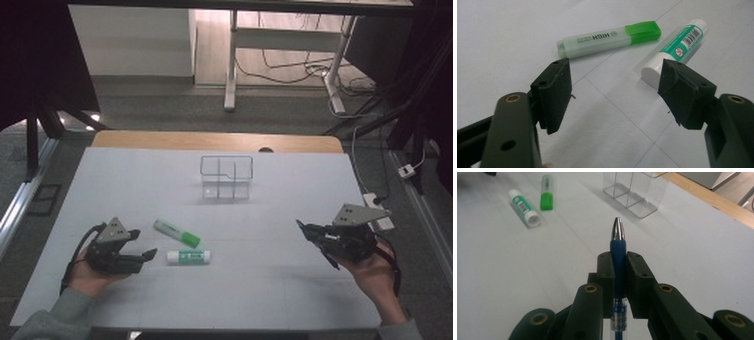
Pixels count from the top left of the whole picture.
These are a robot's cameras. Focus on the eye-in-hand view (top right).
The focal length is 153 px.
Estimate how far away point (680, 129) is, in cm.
13.7
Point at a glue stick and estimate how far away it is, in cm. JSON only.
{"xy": [676, 49], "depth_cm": 14.9}
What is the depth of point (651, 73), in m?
0.143
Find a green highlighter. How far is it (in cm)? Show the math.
Position in the image: (608, 38)
Endpoints: (557, 49), (660, 29)
Span in pixels = sqrt((660 - 557)^2 + (49 - 29)^2) = 105 px
True span: about 12.0 cm
Distance from the camera = focal length * true span / span in pixels = 153 * 12.0 / 105 = 17.5 cm
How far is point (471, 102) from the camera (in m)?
0.144
